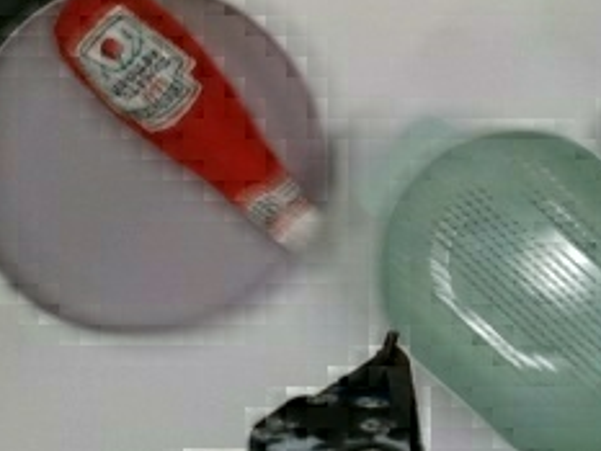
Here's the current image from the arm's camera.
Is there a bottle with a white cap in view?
Yes, there is.
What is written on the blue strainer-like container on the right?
It's green, not blue, and no writing is visible on it.
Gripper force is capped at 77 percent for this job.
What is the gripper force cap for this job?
The gripper force is capped at 77 percent.
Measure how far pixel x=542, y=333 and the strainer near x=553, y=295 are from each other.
As the crow flies, pixel x=542, y=333 to the strainer near x=553, y=295 is 1.1 inches.
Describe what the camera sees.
A red bottle with a pale label lies across a round greyish plate-like object at the upper left. A green, rounded container with rows of small marks or holes is on the right, and a dark gripper part pokes in from the bottom. Everything sits on a whitish surface.
